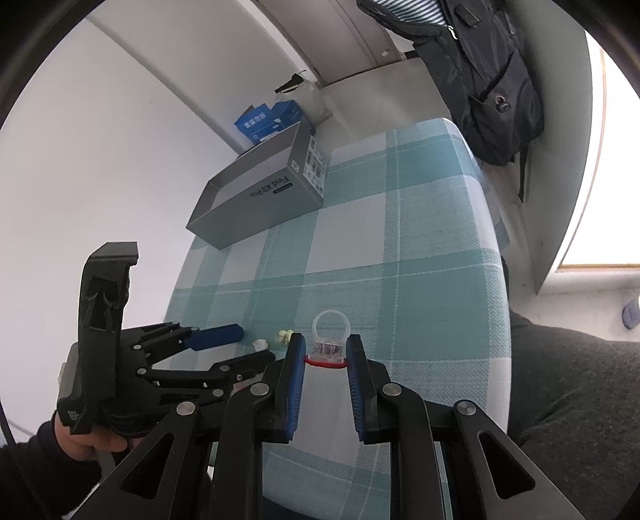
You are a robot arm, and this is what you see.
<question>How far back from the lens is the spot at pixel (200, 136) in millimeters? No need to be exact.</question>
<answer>about 1009 millimetres</answer>
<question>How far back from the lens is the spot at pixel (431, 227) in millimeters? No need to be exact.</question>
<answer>about 171 millimetres</answer>
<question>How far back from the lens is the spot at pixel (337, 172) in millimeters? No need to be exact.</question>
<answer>about 267 millimetres</answer>
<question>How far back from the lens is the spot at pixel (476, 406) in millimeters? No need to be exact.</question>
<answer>about 62 millimetres</answer>
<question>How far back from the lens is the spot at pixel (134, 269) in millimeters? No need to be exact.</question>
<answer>about 789 millimetres</answer>
